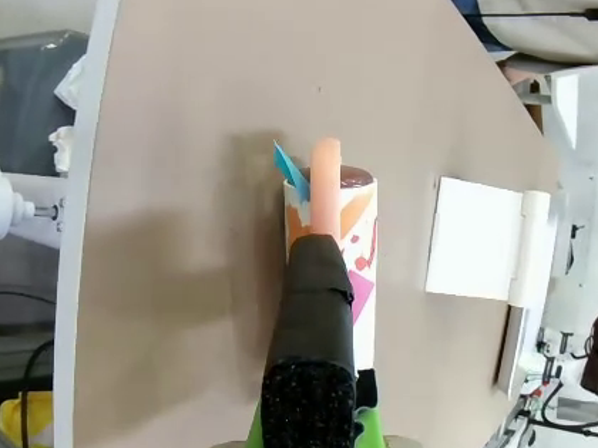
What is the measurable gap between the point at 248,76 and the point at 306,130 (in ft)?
0.173

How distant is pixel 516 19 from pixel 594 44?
0.405 feet

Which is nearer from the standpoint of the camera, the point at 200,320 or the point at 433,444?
the point at 200,320

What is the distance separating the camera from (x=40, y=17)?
921 mm

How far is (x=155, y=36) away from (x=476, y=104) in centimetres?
41.7

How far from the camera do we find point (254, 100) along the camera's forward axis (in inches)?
9.16

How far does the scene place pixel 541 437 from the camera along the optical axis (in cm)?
332.0

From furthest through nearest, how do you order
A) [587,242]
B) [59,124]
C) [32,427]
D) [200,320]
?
[587,242]
[32,427]
[59,124]
[200,320]

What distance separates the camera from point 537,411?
2247mm

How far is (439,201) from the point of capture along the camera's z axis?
0.440 meters

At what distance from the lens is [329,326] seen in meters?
0.113

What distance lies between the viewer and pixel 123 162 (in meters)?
0.179

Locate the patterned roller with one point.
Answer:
[342, 252]

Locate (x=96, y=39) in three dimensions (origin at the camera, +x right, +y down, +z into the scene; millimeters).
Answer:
(-73, -68, 169)

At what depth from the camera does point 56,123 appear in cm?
64.9

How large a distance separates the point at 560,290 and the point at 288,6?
3.794m

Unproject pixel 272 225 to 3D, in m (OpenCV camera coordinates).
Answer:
(-0.013, 0.001, 0.255)

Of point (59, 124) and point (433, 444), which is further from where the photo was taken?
point (59, 124)
